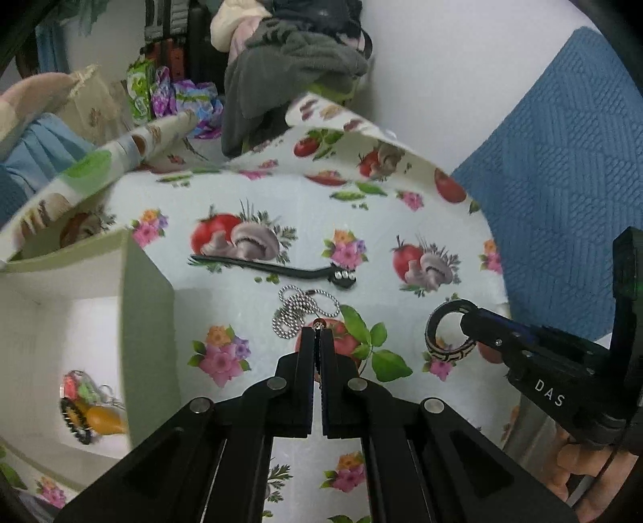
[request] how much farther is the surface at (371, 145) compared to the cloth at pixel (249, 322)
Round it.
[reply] 22 centimeters.
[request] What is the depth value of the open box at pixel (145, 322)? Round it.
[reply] 14 centimeters.
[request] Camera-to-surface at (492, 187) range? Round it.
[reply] 30 centimeters.
